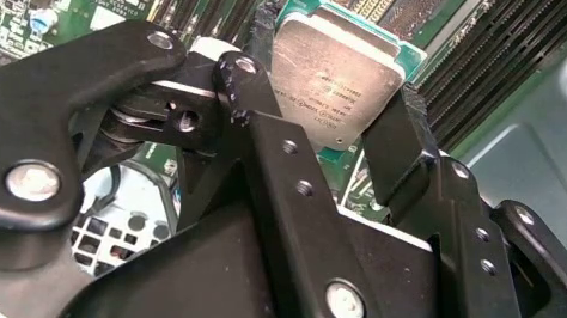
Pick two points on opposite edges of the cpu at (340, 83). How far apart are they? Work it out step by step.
True span ~ 4.0 cm
Edges: (273, 44), (383, 108)
Apparent span = sqrt((383 - 273)**2 + (108 - 44)**2) = 127 px
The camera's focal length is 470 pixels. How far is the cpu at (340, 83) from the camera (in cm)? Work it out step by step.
Distance from the camera = focal length * true span / apparent span = 470 * 4.0 / 127 = 14.8 cm
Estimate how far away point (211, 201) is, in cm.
9.9
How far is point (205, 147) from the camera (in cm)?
11.3
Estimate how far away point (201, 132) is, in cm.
11.2
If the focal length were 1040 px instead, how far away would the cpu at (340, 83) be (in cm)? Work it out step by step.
Distance from the camera = focal length * true span / apparent span = 1040 * 4.0 / 127 = 32.8 cm
